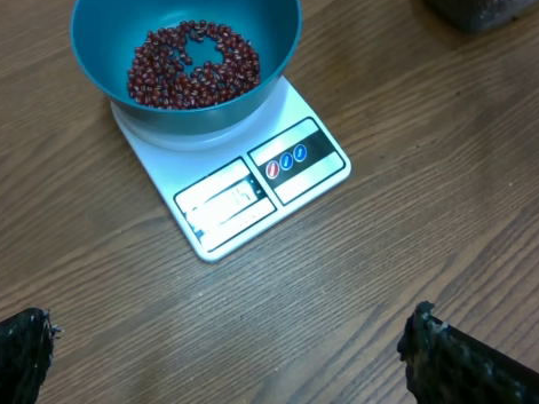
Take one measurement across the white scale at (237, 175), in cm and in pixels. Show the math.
True span ~ 15.1 cm
Edge pixels: (157, 187), (302, 99)
Span in the image = sqrt((302 - 157)**2 + (187 - 99)**2) = 170 px
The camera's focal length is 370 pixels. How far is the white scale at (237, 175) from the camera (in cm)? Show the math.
Depth = focal length * true span / span in the image = 370 * 15.1 / 170 = 32.9 cm
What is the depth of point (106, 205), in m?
0.326
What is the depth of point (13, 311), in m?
0.294
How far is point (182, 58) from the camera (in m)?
0.326
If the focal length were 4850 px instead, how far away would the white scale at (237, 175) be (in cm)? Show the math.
Depth = focal length * true span / span in the image = 4850 * 15.1 / 170 = 430.8 cm
